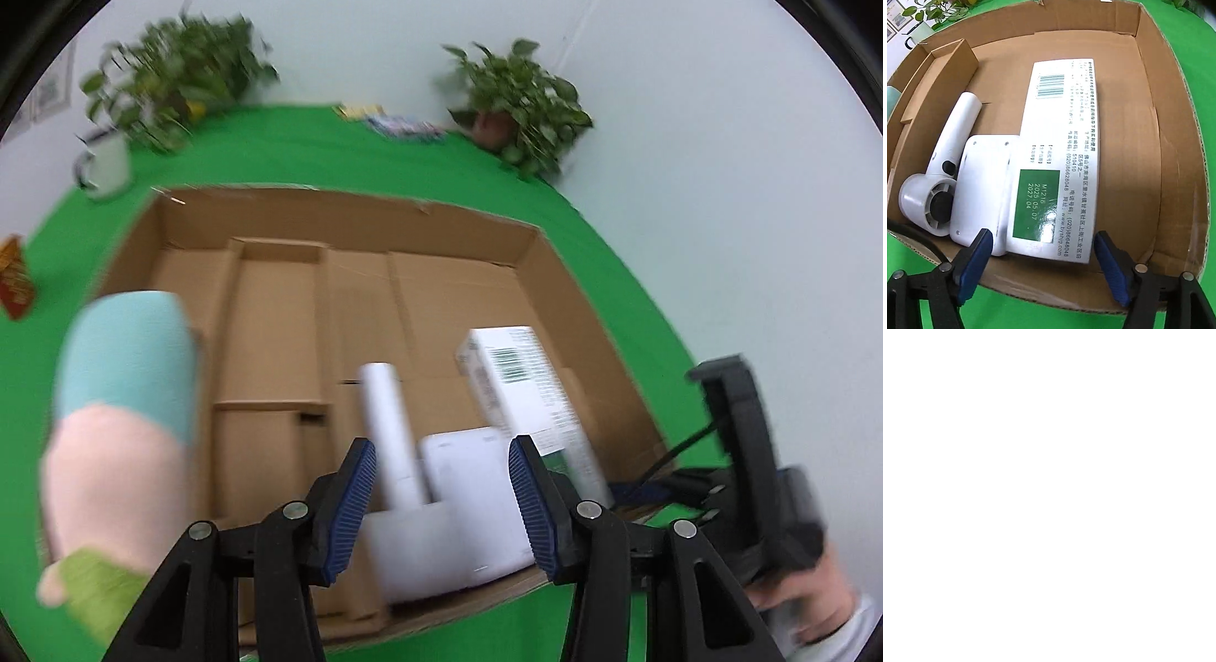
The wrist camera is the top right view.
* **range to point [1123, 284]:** 5.7 centimetres
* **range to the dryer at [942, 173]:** 14.4 centimetres
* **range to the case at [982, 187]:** 13.4 centimetres
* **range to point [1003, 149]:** 14.1 centimetres
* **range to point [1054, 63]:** 15.5 centimetres
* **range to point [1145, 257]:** 11.7 centimetres
